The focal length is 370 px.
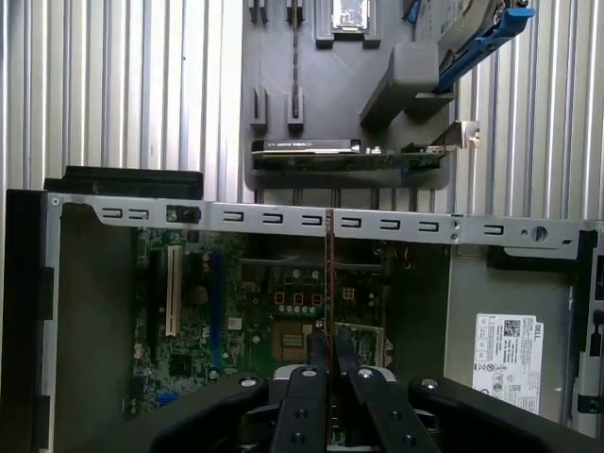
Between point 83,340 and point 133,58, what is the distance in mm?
272

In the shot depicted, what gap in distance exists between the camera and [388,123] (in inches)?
14.06

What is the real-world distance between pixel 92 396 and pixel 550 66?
531 millimetres

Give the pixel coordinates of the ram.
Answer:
(328,273)

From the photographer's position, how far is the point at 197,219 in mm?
209

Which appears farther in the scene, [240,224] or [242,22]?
[242,22]

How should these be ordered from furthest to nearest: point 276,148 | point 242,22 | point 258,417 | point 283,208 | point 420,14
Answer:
point 242,22, point 420,14, point 276,148, point 283,208, point 258,417

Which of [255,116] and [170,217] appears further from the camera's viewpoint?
[255,116]

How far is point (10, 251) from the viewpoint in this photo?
0.687ft

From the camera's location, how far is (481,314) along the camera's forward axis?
22.8cm

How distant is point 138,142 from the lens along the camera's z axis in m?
0.374

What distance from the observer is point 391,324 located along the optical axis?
358mm

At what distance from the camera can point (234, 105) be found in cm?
37.4

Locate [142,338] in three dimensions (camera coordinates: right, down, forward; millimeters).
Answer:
(-159, 107, 369)

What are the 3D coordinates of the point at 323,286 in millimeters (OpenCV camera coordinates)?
(20, 55, 368)

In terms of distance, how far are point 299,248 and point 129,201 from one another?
10.1 cm

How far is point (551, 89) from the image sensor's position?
0.378 metres

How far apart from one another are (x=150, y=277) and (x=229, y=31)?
25.8 cm
